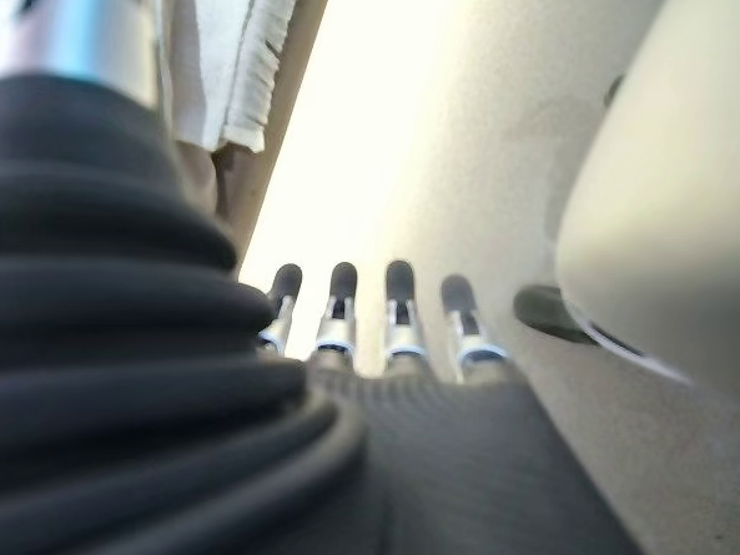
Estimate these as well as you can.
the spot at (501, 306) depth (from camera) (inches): 22.4
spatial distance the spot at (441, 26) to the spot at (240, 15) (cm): 34.5
